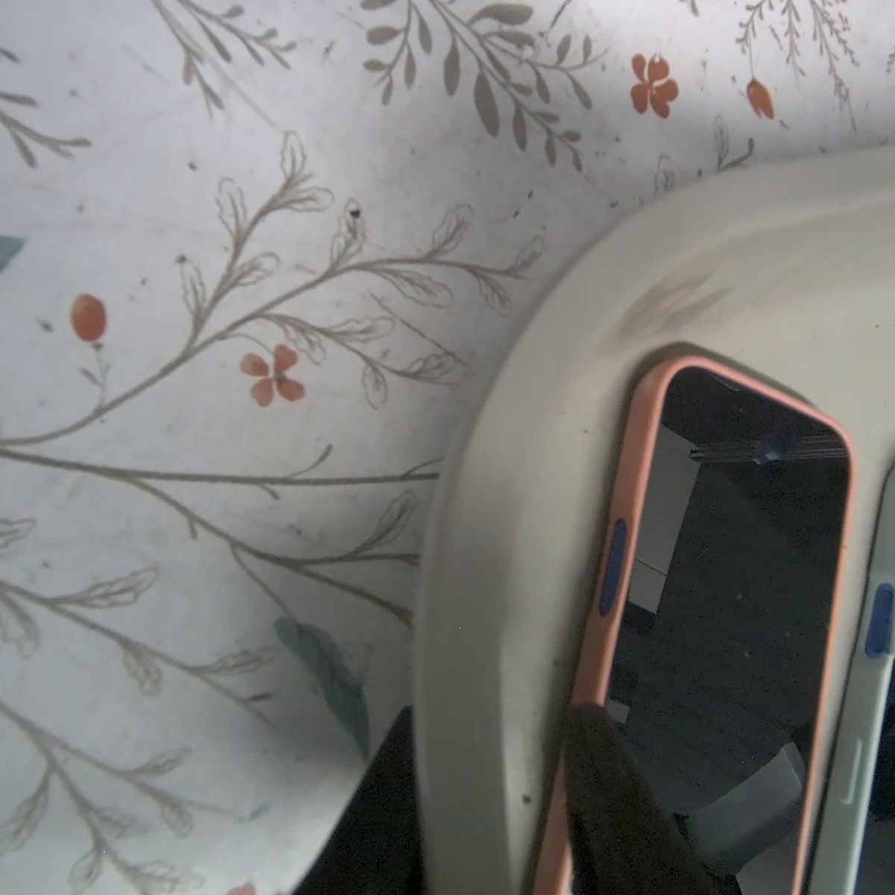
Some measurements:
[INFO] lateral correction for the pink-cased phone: right
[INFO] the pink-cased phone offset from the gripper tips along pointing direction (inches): 2
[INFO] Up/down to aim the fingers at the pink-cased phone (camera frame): up
